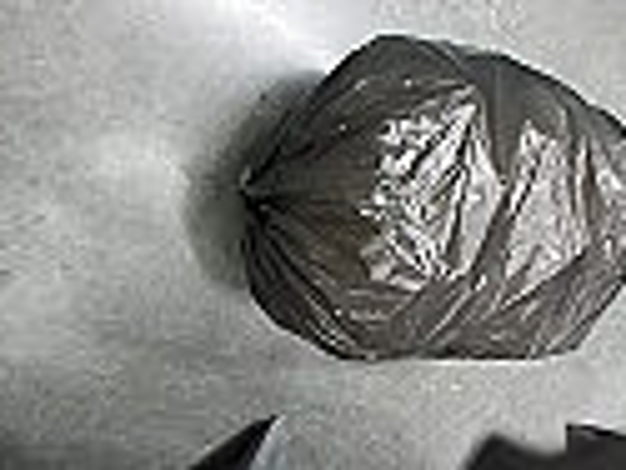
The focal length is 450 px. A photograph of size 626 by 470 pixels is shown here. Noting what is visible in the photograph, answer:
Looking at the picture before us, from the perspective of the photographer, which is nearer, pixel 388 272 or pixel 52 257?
pixel 388 272

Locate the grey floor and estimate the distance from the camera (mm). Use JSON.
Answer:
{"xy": [62, 252], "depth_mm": 398}

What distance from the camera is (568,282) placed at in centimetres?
35.9

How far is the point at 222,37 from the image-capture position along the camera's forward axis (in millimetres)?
431

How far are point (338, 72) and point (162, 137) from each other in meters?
0.173

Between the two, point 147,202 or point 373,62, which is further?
point 147,202

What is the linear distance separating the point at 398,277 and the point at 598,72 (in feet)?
2.073

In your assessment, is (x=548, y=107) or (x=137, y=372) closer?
(x=548, y=107)

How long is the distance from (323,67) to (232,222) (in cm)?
18.8

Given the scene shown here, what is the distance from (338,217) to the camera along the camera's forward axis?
0.294 meters

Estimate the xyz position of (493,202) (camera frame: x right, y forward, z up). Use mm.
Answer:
(127, 313, 23)

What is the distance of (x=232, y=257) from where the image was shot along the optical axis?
1.522 ft

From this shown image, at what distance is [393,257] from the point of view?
0.956 feet

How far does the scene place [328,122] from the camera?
317 mm

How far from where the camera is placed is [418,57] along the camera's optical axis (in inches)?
13.20

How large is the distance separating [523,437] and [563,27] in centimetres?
66.3

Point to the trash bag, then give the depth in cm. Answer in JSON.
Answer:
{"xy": [453, 207], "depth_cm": 30.1}

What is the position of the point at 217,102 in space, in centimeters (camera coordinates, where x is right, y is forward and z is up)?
(-8.9, 43.7, 12.6)

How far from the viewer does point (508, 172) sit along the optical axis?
12.51 inches
